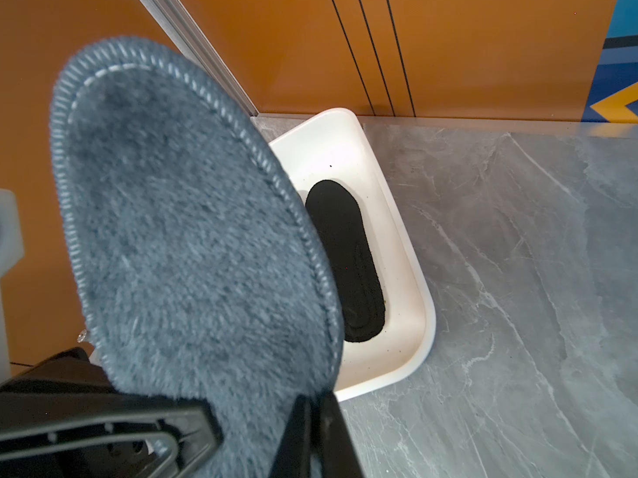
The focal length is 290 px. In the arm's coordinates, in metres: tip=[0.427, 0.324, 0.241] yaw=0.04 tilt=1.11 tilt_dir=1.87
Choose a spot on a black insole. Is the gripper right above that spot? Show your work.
Black insole: at (331, 206)
Where the gripper would land: (317, 410)
Gap right in the image: about -0.080 m, after correcting for the viewing angle (in raw pixels, the point is right of the landing spot)
Gap up in the image: about 0.263 m
Image right, in the arm's axes = (cos(yaw), sin(yaw)) = (cos(0.04), sin(0.04)) = (0.999, 0.040)
Image up, in the arm's axes = (-sin(yaw), cos(yaw)) = (-0.040, 0.999)
Move = gap right * image right + gap up * image up = -0.080 * (0.999, 0.040) + 0.263 * (-0.040, 0.999) = (-0.090, 0.260) m
Target = tip + move = (0.427, 0.324) + (-0.090, 0.260) = (0.337, 0.584) m
Length of the move = sqrt((-0.090)^2 + 0.260^2) = 0.275 m
Lined up (within 0.02 m)? 0.275 >= 0.02, so no
